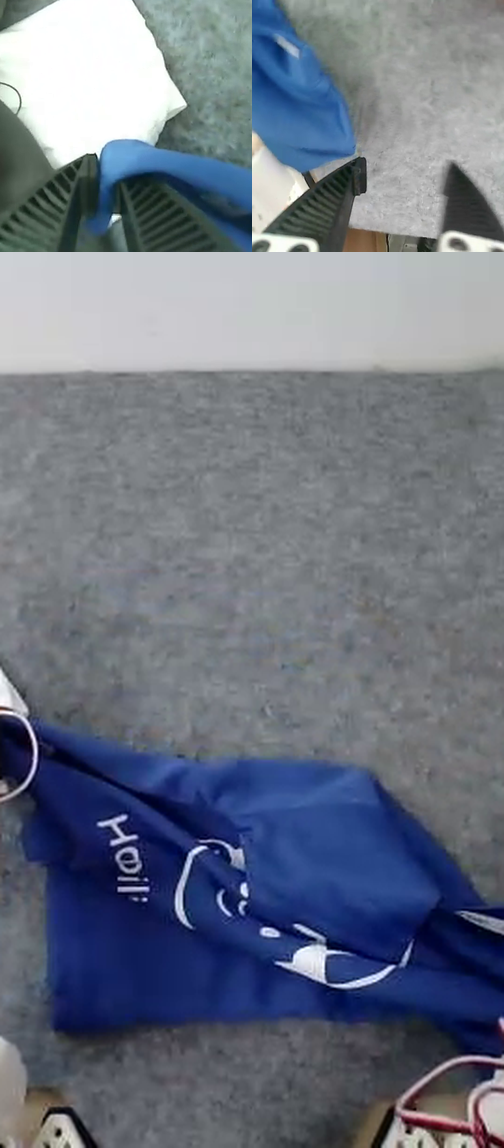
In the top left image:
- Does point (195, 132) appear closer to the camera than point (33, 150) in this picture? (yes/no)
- No.
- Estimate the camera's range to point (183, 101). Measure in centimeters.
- About 16.6 cm.
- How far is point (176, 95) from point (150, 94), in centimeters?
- About 1.5 cm.
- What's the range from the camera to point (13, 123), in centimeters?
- About 14.0 cm.
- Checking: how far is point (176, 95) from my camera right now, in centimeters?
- About 16.2 cm.
